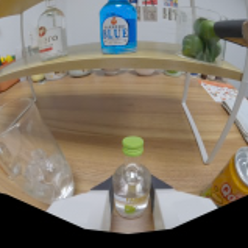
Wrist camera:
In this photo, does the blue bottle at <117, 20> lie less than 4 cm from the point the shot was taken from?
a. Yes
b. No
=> b
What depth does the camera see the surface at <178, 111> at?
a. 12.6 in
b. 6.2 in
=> a
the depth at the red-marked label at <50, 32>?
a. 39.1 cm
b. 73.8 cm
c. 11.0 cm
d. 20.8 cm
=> c
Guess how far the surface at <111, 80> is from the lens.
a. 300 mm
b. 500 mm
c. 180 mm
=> b
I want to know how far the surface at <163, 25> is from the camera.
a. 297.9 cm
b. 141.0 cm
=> b
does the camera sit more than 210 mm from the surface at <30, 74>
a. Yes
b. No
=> b
